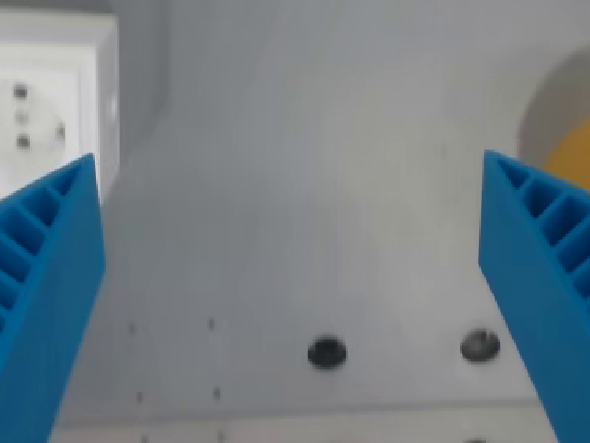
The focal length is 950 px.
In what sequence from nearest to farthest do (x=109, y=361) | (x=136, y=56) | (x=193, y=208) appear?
(x=136, y=56)
(x=193, y=208)
(x=109, y=361)

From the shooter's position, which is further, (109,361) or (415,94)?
(109,361)

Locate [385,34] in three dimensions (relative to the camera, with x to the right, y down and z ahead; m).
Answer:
(0.036, -0.075, 0.381)

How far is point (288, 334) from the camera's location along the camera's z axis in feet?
1.438

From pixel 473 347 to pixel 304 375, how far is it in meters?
0.079

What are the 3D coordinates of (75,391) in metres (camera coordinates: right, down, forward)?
(-0.102, 0.079, 0.448)

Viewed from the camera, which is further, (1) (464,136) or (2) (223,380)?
(2) (223,380)

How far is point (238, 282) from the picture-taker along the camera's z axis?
0.426 metres

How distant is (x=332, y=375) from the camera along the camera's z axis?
449 mm

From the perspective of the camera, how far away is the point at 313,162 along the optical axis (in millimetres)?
403

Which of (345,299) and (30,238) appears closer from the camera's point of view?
(30,238)

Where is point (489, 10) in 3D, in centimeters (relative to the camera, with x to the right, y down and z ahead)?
(7.7, -8.4, 37.7)

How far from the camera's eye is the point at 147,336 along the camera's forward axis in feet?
1.433

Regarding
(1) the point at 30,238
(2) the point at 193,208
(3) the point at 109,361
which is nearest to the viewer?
(1) the point at 30,238

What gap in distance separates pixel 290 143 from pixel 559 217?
27.4 cm

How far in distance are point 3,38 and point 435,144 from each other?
0.177 metres

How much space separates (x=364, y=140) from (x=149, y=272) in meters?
0.112

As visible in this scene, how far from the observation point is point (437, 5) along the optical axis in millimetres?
377

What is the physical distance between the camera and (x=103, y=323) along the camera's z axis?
0.433 metres

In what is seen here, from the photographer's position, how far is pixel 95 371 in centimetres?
44.4

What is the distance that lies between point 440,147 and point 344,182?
0.043 m

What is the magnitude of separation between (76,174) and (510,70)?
0.921 feet

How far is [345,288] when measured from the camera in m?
0.429
